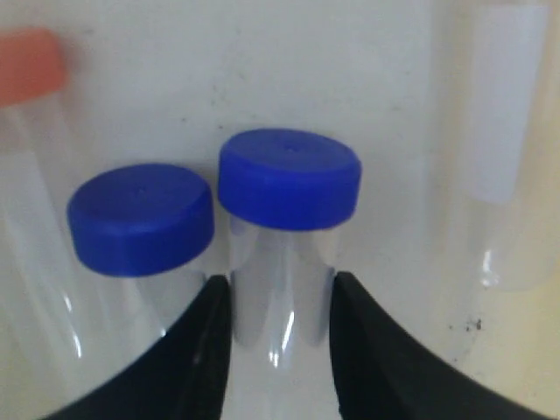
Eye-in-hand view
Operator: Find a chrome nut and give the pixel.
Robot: No chrome nut in view, so I can't say.
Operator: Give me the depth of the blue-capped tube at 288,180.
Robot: Around 0.086 m.
